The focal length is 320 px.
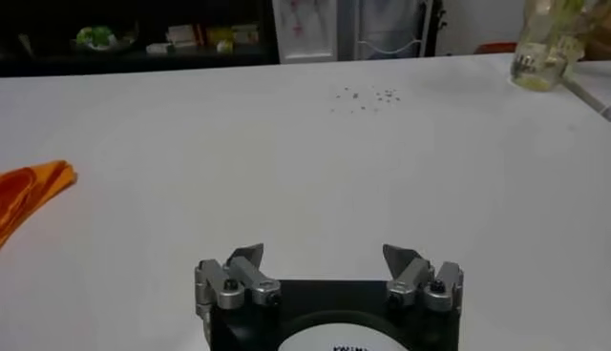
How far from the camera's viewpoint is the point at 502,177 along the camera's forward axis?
0.356m

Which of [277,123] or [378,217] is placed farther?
[277,123]

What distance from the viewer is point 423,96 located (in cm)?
51.1

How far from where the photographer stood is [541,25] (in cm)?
44.8

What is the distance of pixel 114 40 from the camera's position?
1.696 meters

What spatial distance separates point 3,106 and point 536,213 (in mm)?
880

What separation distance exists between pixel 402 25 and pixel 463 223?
5.797 feet

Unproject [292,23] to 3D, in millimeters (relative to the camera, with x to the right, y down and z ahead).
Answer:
(-78, -737, 1490)

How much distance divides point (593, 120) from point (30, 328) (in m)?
0.673

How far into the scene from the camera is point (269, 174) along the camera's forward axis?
393 mm

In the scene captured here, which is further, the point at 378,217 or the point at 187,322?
the point at 378,217

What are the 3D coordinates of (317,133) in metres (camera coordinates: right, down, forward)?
(0.012, -0.066, 0.454)

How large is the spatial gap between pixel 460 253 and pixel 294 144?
247mm

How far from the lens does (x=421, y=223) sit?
1.039ft

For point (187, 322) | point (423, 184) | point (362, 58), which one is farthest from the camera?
point (362, 58)

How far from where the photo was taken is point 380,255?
29.3cm

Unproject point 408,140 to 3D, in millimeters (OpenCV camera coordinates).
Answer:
(133, -51, 424)

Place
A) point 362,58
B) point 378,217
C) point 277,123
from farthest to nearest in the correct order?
point 362,58, point 277,123, point 378,217

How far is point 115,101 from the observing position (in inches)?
22.97

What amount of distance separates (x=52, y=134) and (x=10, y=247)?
24.9 cm

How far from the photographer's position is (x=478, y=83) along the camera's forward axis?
0.529 meters

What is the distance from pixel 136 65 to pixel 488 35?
2.045 m

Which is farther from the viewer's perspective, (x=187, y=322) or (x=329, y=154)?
(x=329, y=154)
